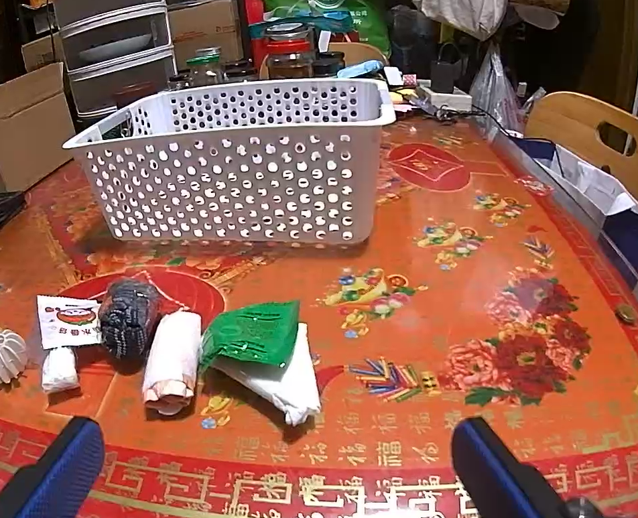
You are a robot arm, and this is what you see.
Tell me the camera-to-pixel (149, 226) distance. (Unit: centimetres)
Approximately 37.8 cm.
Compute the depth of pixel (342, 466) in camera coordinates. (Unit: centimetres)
Approximately 20.8 cm.
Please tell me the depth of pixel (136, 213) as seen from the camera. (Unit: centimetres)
Approximately 36.8 cm.
